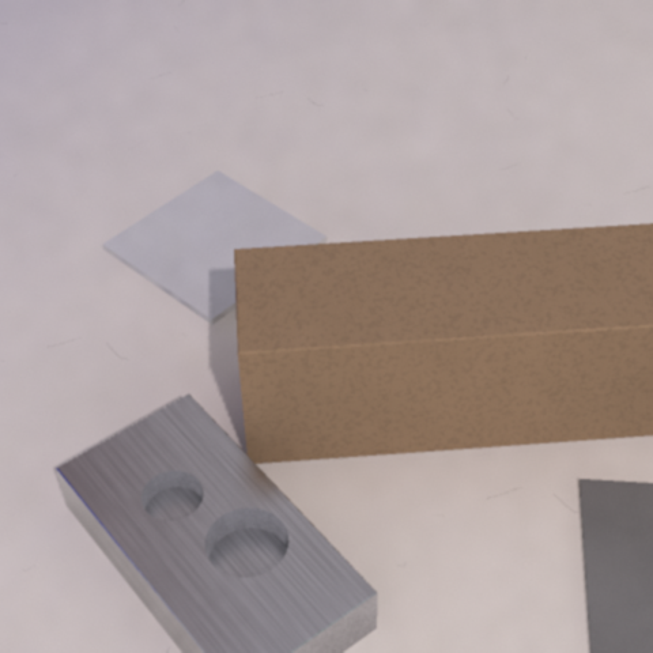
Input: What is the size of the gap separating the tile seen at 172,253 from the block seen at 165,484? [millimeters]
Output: 67 mm
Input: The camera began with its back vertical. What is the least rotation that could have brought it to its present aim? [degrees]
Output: 45 degrees
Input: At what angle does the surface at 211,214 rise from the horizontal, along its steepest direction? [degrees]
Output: 0 degrees
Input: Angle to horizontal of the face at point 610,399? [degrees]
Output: 90 degrees
